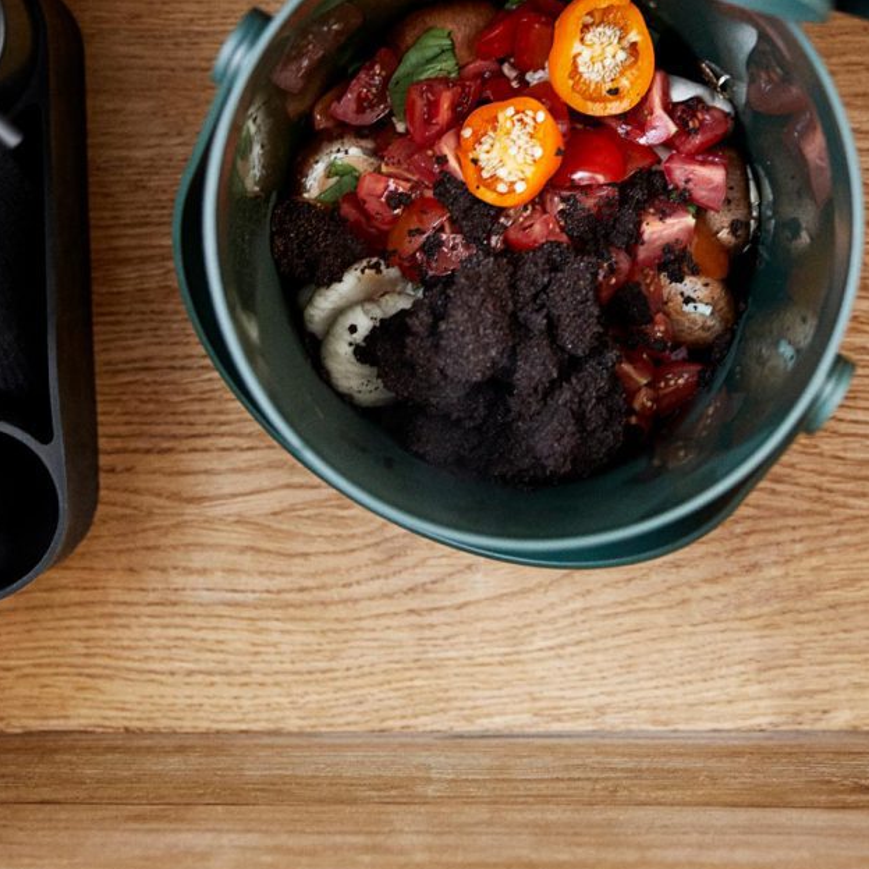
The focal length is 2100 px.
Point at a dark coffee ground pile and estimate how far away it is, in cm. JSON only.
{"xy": [506, 368], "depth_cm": 69.6}
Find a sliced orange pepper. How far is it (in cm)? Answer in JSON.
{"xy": [600, 55], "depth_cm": 69.2}
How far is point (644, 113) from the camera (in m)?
0.71
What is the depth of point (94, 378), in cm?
77.2
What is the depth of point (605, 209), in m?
0.71
